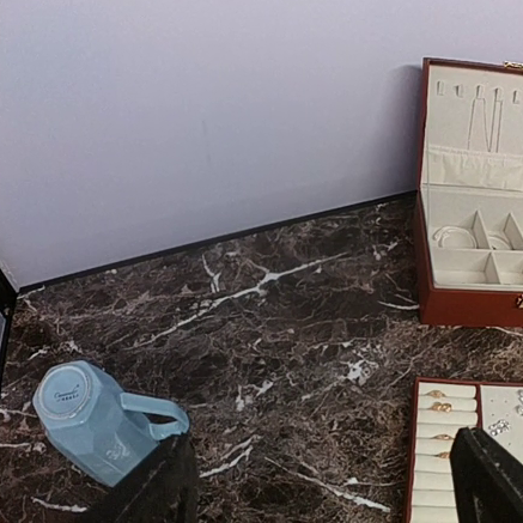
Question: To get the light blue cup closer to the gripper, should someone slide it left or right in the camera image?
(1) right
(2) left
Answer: (1) right

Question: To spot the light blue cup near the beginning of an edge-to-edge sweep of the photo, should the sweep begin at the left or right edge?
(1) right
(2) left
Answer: (2) left

